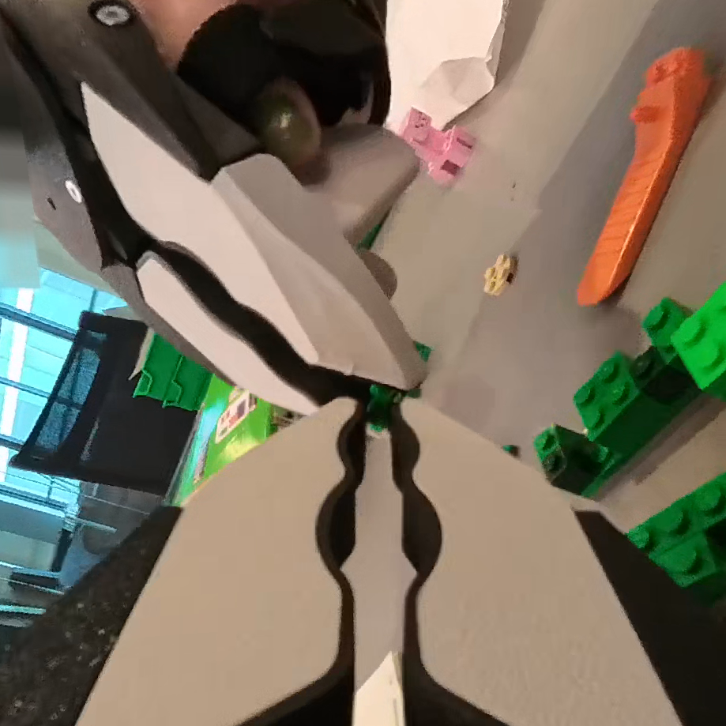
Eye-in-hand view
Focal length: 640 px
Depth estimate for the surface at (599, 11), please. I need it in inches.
About 11.0 in from the camera.
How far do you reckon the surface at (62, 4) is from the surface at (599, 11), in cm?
They're about 22.3 cm apart.
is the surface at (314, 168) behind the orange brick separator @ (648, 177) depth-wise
no
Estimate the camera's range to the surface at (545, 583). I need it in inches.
Maybe 3.1 in.
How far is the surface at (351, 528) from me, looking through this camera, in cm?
Roughly 10.2 cm.
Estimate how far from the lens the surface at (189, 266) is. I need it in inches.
The surface at (189, 266) sits about 6.7 in away.
